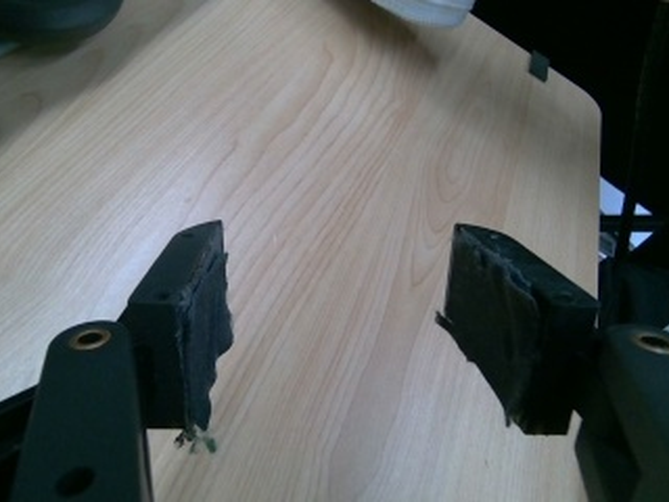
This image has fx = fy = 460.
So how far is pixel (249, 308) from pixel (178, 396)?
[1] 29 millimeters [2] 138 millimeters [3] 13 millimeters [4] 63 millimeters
2
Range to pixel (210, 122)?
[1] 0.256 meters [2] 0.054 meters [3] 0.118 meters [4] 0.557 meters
1
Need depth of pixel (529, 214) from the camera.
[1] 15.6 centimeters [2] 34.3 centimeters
2
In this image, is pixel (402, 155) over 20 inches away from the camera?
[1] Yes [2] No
2
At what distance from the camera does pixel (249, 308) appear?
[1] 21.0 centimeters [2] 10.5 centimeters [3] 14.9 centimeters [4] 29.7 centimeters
1
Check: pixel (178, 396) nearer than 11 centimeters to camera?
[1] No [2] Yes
2
